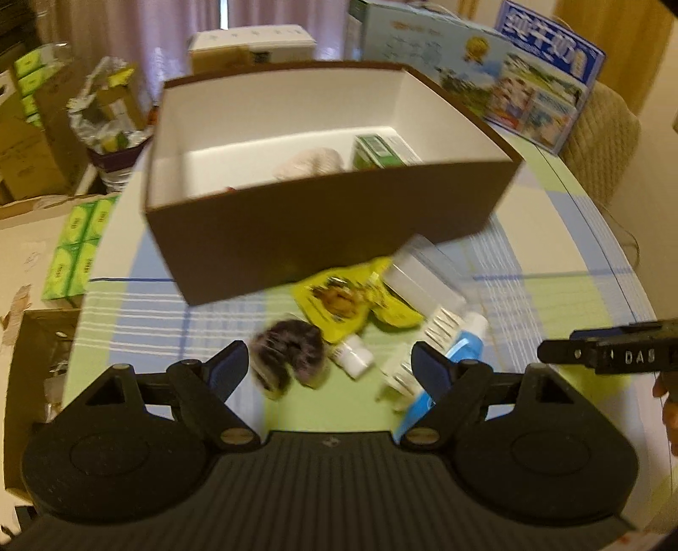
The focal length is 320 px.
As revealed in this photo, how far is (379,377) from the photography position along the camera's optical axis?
0.25 m

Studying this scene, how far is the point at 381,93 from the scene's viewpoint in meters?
0.42

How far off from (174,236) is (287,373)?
12.6cm

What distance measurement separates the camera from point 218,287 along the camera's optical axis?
0.845 ft

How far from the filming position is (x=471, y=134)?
1.054ft

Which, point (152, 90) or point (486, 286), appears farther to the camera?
point (152, 90)

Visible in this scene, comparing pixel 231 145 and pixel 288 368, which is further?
pixel 231 145

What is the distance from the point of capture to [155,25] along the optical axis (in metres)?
0.90

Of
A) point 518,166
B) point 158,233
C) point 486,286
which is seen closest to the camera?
point 158,233

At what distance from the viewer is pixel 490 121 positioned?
56.2 centimetres

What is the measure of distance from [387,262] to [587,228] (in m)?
0.40

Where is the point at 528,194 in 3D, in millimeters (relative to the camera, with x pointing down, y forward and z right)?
(-121, 428, 317)

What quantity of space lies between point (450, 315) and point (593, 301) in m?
0.27

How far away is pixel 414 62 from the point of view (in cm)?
41.6

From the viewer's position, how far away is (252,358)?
0.699 ft

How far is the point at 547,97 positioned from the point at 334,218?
56.8cm

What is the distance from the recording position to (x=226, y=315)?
267mm

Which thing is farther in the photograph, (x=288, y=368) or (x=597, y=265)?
(x=597, y=265)

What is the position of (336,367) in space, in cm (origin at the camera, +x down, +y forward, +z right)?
(7.9, 25.0, 0.4)

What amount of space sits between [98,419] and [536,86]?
2.387ft

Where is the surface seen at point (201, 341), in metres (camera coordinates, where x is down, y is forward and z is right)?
(0.061, 0.249, -0.111)

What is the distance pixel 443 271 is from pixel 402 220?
83 mm

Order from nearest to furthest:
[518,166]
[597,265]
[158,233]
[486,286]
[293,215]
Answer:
[158,233] < [293,215] < [518,166] < [486,286] < [597,265]
